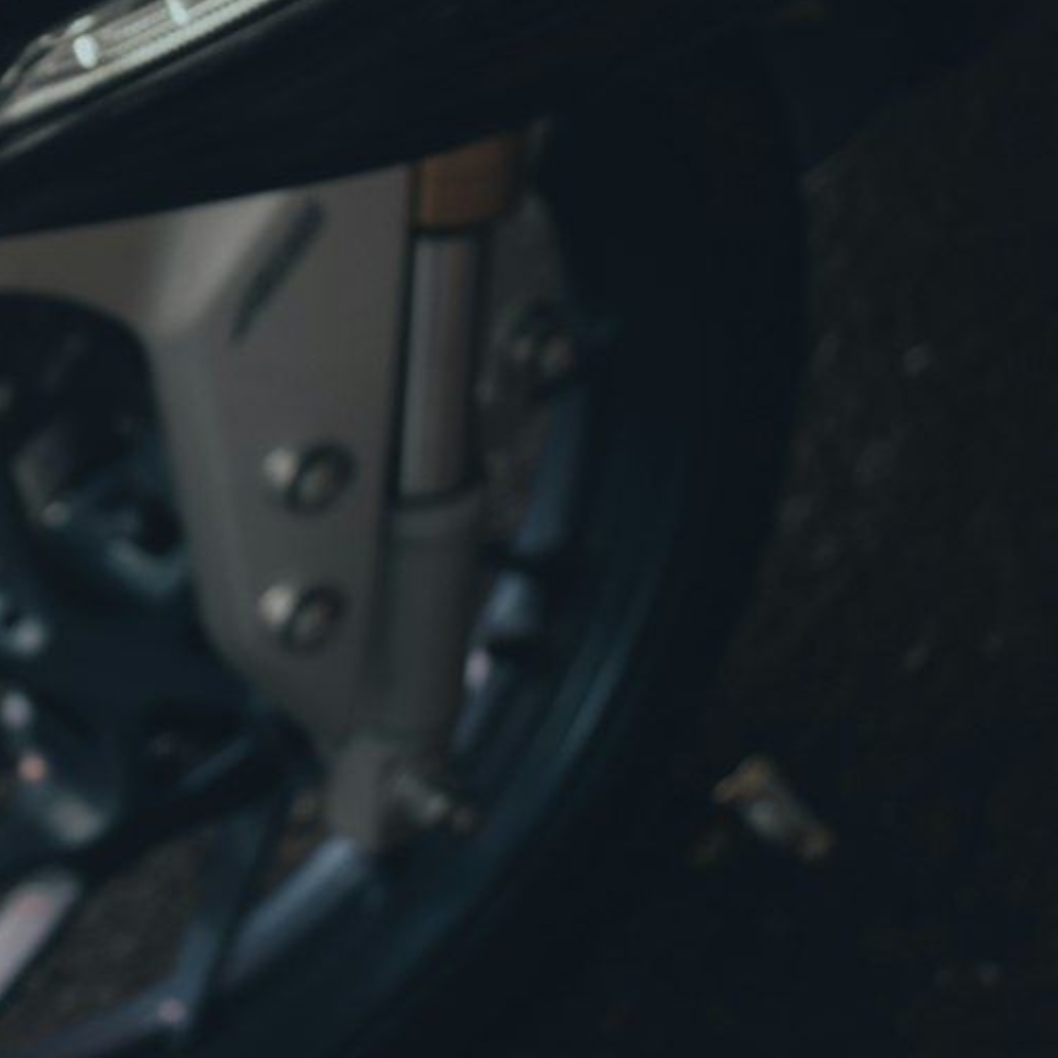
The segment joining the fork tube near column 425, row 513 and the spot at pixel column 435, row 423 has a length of 4 centimetres.
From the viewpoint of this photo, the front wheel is 165 centimetres away.
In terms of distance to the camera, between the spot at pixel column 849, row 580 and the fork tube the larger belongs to the spot at pixel column 849, row 580.
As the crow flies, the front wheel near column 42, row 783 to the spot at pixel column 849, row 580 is 41 centimetres.
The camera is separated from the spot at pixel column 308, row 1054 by 167 centimetres.
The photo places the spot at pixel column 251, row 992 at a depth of 169 centimetres.
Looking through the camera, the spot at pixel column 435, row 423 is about 149 centimetres away.
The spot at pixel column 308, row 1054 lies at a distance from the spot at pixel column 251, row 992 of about 3 centimetres.
